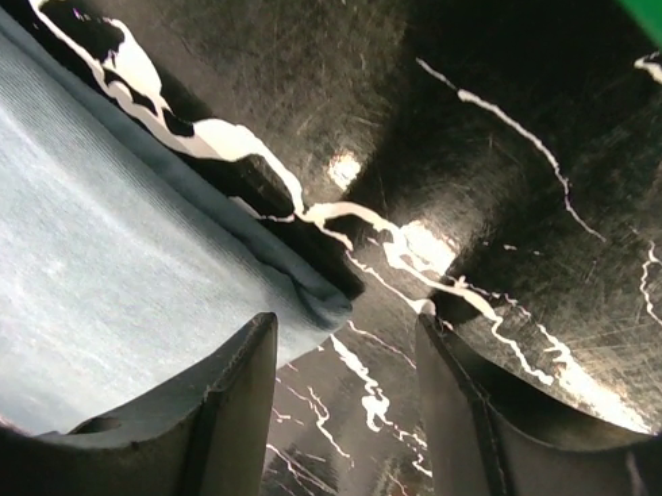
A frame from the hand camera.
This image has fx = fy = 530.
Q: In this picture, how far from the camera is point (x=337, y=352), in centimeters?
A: approximately 17.5 cm
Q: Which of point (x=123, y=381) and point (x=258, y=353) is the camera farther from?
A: point (x=123, y=381)
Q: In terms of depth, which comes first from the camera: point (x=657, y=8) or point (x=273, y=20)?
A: point (x=657, y=8)
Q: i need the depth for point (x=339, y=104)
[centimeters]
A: approximately 11.9 cm
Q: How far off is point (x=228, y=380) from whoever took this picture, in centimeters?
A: approximately 9.8 cm
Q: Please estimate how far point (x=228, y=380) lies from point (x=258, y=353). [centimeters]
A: approximately 2.4 cm
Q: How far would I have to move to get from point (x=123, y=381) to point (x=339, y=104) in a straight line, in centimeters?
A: approximately 18.4 cm
